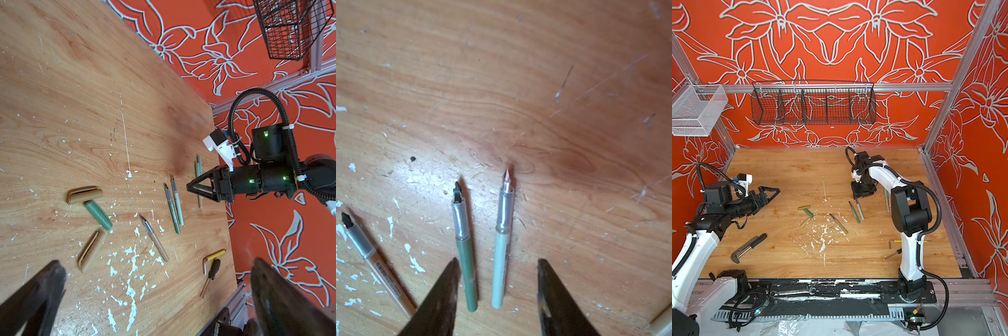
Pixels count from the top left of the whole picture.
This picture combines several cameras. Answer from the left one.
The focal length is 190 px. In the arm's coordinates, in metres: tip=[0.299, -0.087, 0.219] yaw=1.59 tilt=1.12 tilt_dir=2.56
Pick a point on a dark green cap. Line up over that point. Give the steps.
Dark green cap: pixel (98, 215)
Where the gripper would land: (14, 254)
Error right in the image ≈ 0.102 m
Error up in the image ≈ 0.049 m
Image right, in the arm's axes = (cos(yaw), sin(yaw)) = (cos(1.59), sin(1.59)) = (-0.019, 1.000)
Image up, in the arm's axes = (-sin(yaw), cos(yaw)) = (-1.000, -0.019)
Move = error right * image right + error up * image up = 0.102 * (-0.019, 1.000) + 0.049 * (-1.000, -0.019) = (-0.051, 0.101) m
Target = tip + move = (0.299, -0.087) + (-0.051, 0.101) = (0.248, 0.014) m
Length of the move = sqrt((-0.051)^2 + 0.101^2) = 0.113 m
Lined up before the move (within 0.02 m)? 0.113 >= 0.02, so no
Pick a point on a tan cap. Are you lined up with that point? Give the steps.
Tan cap: pixel (84, 195)
Where the gripper would land: (14, 254)
Error right in the image ≈ 0.073 m
Error up in the image ≈ 0.075 m
Image right, in the arm's axes = (cos(yaw), sin(yaw)) = (cos(1.59), sin(1.59)) = (-0.019, 1.000)
Image up, in the arm's axes = (-sin(yaw), cos(yaw)) = (-1.000, -0.019)
Move = error right * image right + error up * image up = 0.073 * (-0.019, 1.000) + 0.075 * (-1.000, -0.019) = (-0.076, 0.072) m
Target = tip + move = (0.299, -0.087) + (-0.076, 0.072) = (0.223, -0.015) m
Length of the move = sqrt((-0.076)^2 + 0.072^2) = 0.105 m
Lined up (within 0.02 m)? 0.105 >= 0.02, so no
